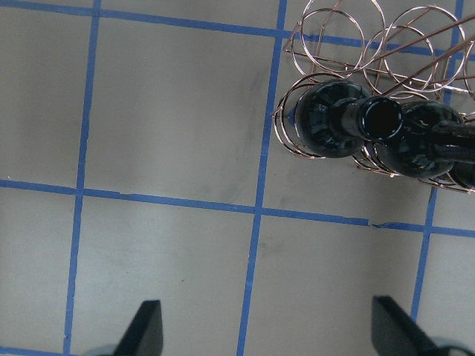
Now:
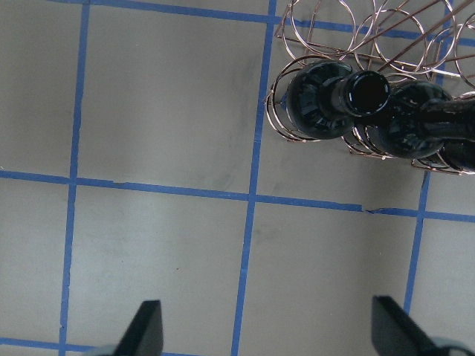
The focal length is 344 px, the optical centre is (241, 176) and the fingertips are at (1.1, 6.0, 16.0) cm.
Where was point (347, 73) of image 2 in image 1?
[357, 93]
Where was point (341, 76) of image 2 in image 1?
[352, 98]
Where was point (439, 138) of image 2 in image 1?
[449, 160]
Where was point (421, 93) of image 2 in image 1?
[432, 114]
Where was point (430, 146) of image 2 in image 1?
[439, 166]
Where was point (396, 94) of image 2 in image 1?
[407, 113]
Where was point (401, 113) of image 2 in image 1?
[410, 133]
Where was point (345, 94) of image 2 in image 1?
[358, 118]
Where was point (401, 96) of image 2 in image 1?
[411, 117]
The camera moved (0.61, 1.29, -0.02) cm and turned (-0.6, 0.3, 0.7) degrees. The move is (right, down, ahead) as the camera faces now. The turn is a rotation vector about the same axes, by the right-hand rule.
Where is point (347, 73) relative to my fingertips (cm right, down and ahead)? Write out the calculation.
Same point in image 1: (357, 93)
Lens distortion: small
With the camera's turn undone = (357, 93) rotated by (0.6, -0.3, -0.7) degrees = (354, 88)
Disparity in y = 88 - 73 = 15 px
Pixels from centre = 88 - 176 = -88 px
Depth = (focal length · move down - pixels from centre · move ahead) / disparity = (344 · 1.29 - (-88) · (-0.02)) / 15 = (443.76 - 1.76) / 15 = 442 / 15 = 29.5 cm
Right of the camera = (x - centre x) · depth / focal length = (347 - 241) · 29.5 / 344 = 9.1 cm
Down from the camera = (y - centre y) · depth / focal length = (73 - 176) · 29.5 / 344 = -8.8 cm
From the fingertips = (right, down, depth) - fingertips = (9.1, -8.8, 29.5) - (1.1, 6.0, 16.0) = (8.0, -14.8, 13.5) cm
Between the fingers? no
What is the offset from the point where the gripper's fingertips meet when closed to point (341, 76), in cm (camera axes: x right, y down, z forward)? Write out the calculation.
Same point in image 1: (352, 98)
Lens distortion: small
With the camera's turn undone = (352, 98) rotated by (0.6, -0.3, -0.7) degrees = (349, 93)
Disparity in y = 93 - 76 = 17 px
Pixels from centre = 93 - 176 = -83 px
Depth = (focal length · move down - pixels from centre · move ahead) / disparity = (344 · 1.29 - (-83) · (-0.02)) / 17 = (443.76 - 1.66) / 17 = 442.1 / 17 = 26.0 cm
Right of the camera = (x - centre x) · depth / focal length = (341 - 241) · 26.0 / 344 = 7.6 cm
Down from the camera = (y - centre y) · depth / focal length = (76 - 176) · 26.0 / 344 = -7.6 cm
From the fingertips = (right, down, depth) - fingertips = (7.6, -7.6, 26.0) - (1.1, 6.0, 16.0) = (6.5, -13.6, 10.0) cm
Between the fingers? no
